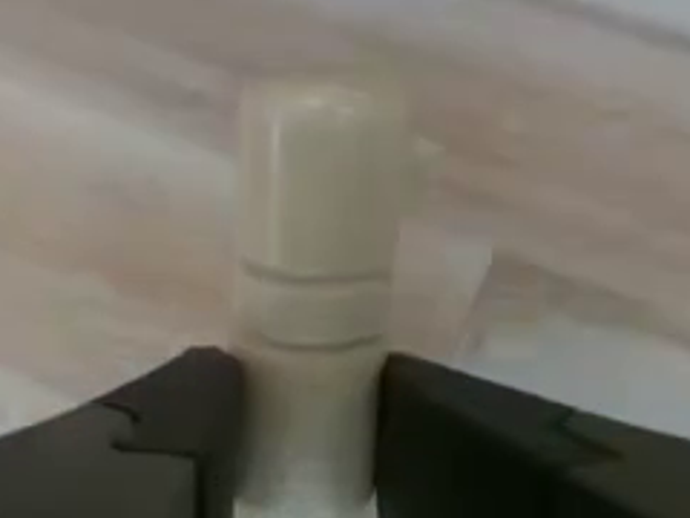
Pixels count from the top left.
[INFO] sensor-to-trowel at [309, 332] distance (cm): 9.4
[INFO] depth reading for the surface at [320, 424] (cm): 9.8
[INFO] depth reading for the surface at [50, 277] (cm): 13.7
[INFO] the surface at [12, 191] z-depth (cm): 13.5
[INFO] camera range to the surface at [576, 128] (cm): 13.0
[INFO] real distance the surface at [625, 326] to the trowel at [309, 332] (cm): 5.7
